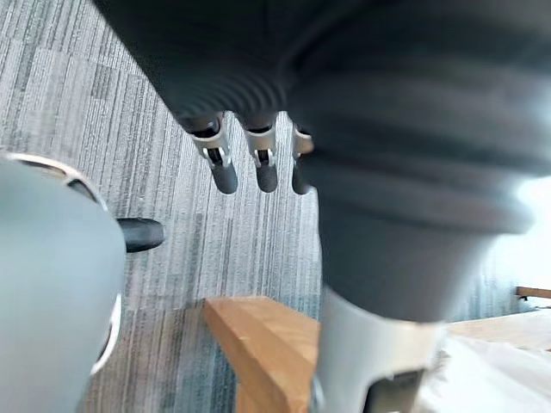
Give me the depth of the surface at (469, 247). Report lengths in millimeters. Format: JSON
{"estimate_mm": 58}
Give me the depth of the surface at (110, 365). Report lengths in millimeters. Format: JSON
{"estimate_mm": 487}
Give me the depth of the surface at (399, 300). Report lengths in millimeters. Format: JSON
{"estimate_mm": 64}
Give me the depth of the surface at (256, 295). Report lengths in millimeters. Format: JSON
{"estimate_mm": 606}
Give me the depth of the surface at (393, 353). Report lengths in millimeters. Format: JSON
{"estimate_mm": 68}
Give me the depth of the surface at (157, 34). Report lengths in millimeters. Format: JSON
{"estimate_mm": 60}
